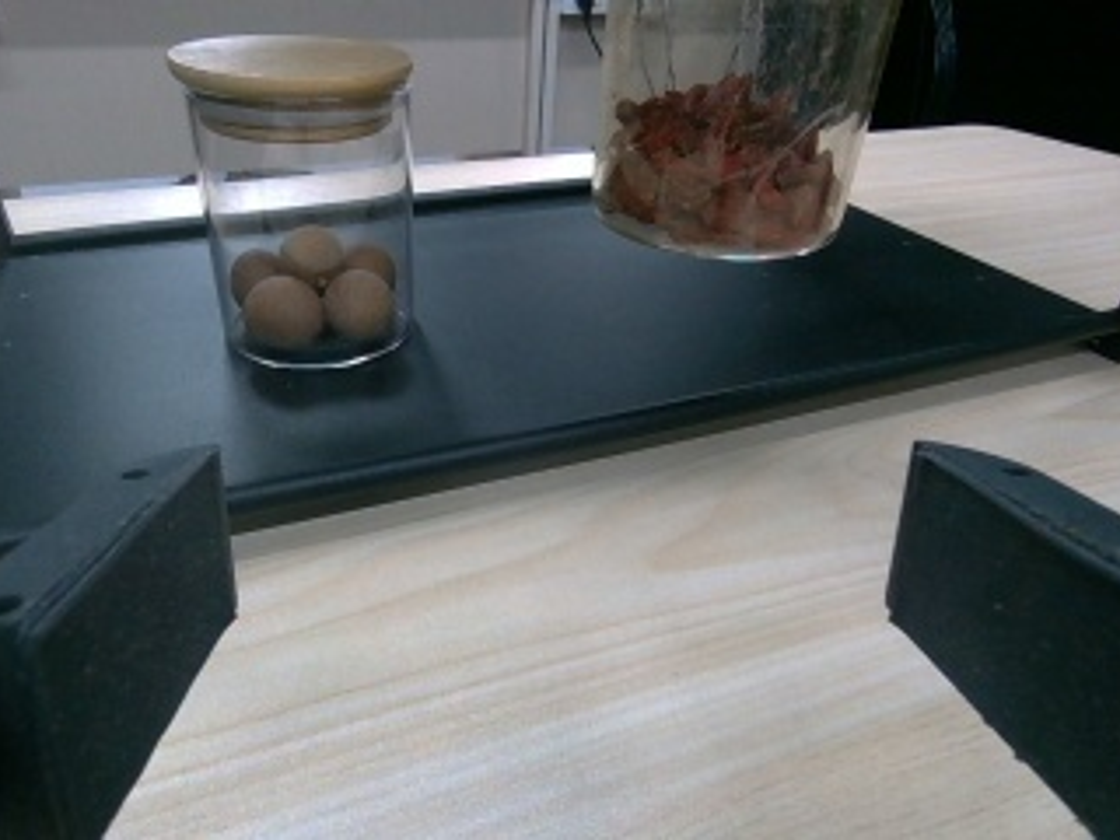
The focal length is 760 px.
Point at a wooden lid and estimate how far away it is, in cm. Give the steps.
Position in the image: (292, 71)
Endpoints: (173, 68), (411, 68)
Size in the image = 411 - 173 = 238 px
True size ~ 6.2 cm
Depth = focal length * true size / size in the image = 760 * 6.2 / 238 = 19.8 cm
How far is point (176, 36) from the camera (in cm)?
138.4
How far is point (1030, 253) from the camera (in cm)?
36.5
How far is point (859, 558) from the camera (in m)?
0.19
